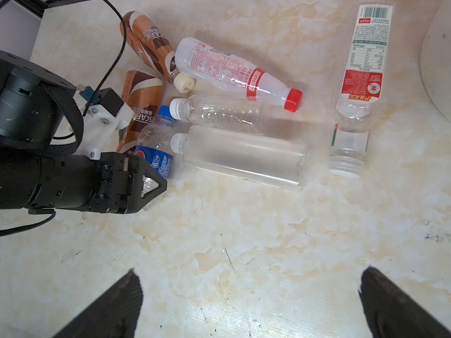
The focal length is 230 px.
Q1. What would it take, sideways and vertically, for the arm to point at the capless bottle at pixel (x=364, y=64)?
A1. 13.8cm to the right; 5.3cm up.

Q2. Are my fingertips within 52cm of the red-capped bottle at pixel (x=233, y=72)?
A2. Yes.

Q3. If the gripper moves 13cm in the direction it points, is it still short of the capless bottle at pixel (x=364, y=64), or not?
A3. Yes.

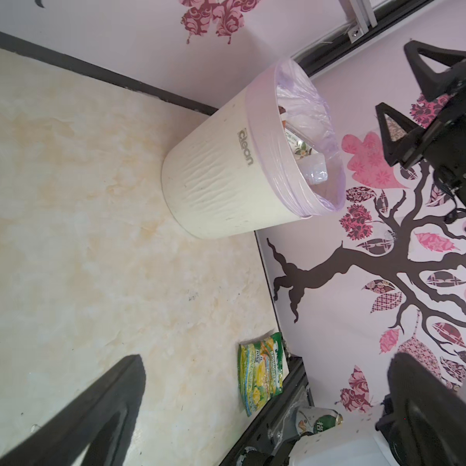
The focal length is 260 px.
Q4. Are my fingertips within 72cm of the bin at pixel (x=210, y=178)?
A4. Yes.

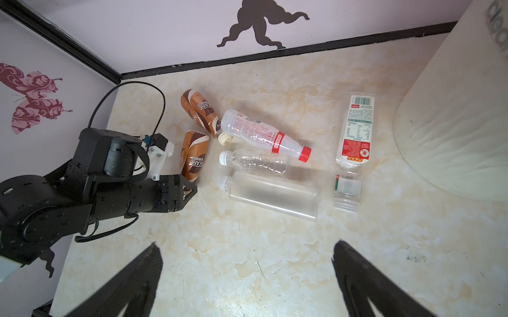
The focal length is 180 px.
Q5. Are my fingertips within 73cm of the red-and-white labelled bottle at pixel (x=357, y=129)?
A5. Yes.

